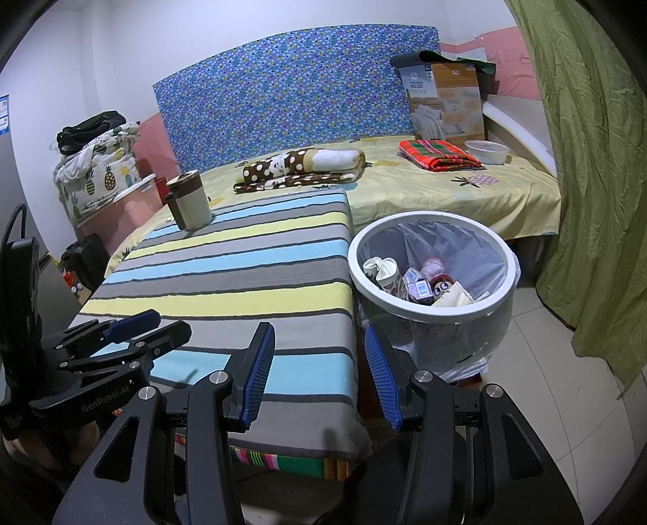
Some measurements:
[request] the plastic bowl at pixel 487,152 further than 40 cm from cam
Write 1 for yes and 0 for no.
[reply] 1
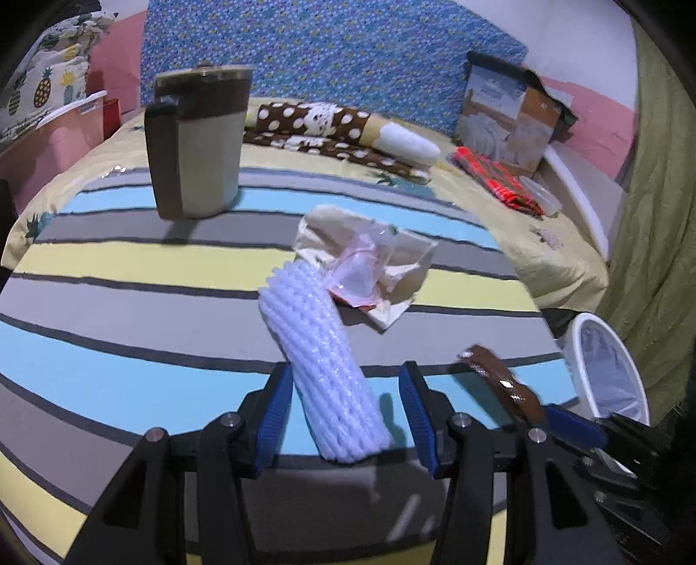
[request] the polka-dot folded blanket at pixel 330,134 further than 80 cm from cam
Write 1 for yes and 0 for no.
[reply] 0
